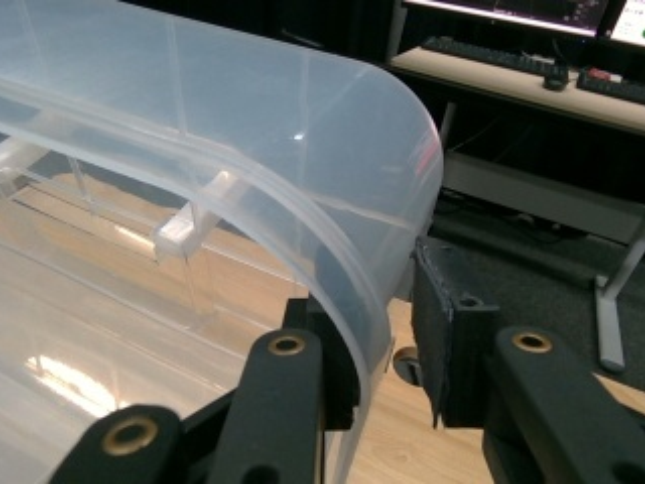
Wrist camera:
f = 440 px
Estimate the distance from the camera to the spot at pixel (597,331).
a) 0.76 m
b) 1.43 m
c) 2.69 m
b)
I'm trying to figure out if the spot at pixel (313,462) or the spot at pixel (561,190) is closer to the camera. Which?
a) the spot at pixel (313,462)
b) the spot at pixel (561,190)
a)
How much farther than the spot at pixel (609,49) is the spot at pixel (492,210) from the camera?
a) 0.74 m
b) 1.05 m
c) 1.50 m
a)
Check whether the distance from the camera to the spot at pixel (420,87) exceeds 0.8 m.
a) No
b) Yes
b)
